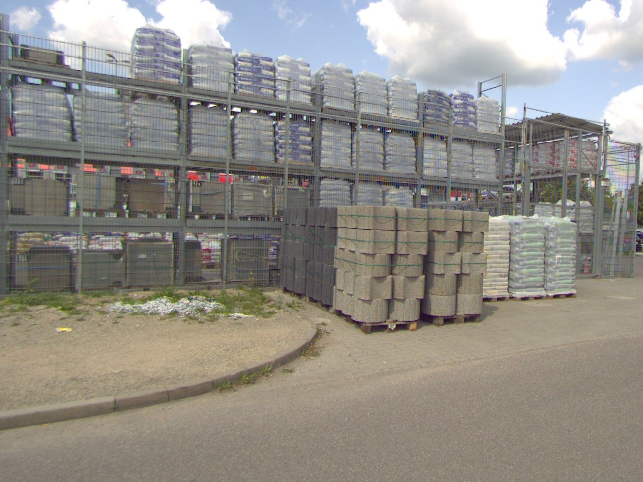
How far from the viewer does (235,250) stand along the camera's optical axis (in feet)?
33.7

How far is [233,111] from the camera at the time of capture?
10.1 m

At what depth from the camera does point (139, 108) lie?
9437 millimetres

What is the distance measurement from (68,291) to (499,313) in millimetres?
7212

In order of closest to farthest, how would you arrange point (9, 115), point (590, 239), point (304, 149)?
point (9, 115) < point (304, 149) < point (590, 239)

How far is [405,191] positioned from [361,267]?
5.96m

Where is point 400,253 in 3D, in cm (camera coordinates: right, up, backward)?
(109, -17, -652)

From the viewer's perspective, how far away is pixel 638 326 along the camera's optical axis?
22.3 feet

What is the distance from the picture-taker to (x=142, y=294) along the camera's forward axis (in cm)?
791

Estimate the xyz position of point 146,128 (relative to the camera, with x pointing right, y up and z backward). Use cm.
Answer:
(-324, 203, -950)

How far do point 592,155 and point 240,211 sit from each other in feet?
40.2

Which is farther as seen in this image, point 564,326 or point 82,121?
point 82,121

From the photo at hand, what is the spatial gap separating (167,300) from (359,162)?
5.58m

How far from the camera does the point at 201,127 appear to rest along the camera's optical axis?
9.96 m

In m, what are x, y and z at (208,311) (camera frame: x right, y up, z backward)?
(-1.55, -0.93, -6.98)

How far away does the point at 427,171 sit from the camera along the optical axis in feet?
39.4

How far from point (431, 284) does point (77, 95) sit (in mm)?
6498

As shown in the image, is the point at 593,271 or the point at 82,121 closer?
the point at 82,121

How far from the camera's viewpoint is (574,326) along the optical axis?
22.2 feet

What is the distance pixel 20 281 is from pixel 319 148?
19.6 ft

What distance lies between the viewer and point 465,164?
1259 cm

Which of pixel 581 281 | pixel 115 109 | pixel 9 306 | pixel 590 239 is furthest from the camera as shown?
pixel 590 239

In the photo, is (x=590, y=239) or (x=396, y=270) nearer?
(x=396, y=270)
